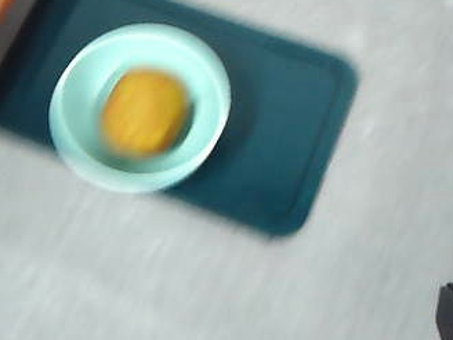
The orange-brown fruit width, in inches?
2.3
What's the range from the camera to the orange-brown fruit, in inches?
17.3
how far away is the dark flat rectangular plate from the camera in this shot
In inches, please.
19.0
